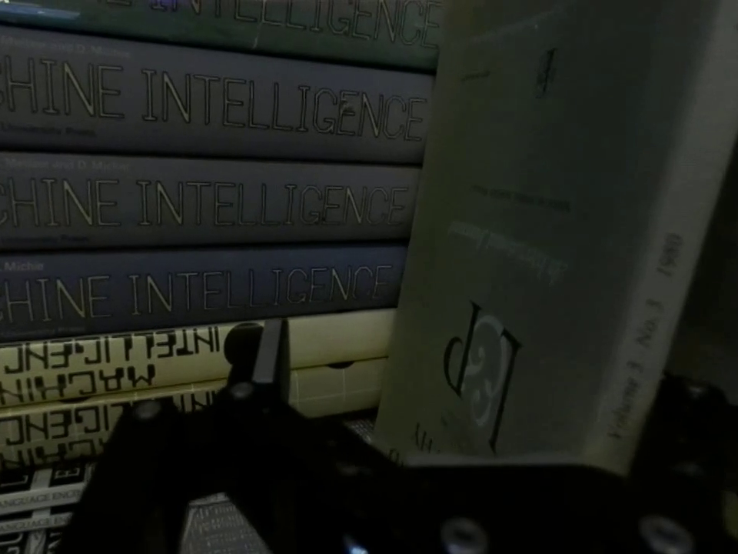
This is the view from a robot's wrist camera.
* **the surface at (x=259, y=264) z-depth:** 0.240 meters
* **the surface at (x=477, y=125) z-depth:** 0.213 meters
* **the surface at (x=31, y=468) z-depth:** 0.223 meters
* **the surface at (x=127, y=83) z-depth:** 0.195 meters
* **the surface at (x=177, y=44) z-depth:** 0.203 meters
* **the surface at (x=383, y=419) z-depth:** 0.277 meters
